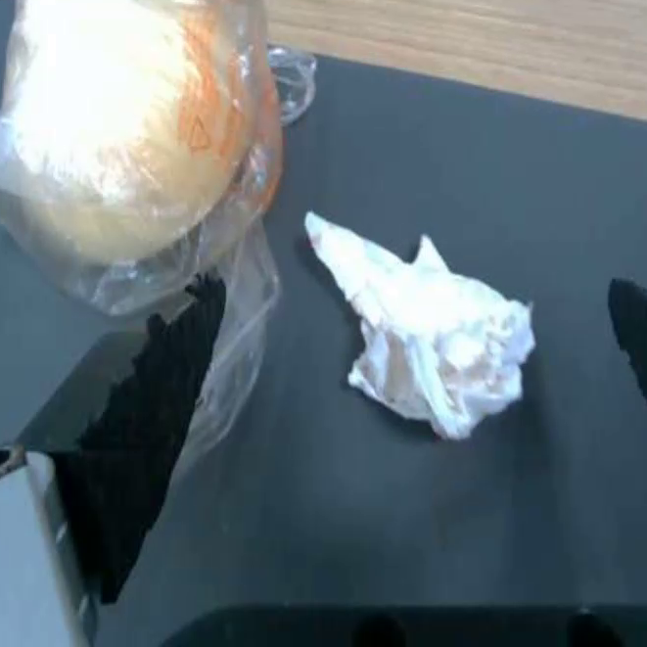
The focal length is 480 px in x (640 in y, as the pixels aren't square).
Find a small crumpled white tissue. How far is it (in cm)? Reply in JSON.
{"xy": [439, 339], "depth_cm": 12.6}
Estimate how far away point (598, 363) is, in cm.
15.0
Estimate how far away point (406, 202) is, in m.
0.173
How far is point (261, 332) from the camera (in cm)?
14.4
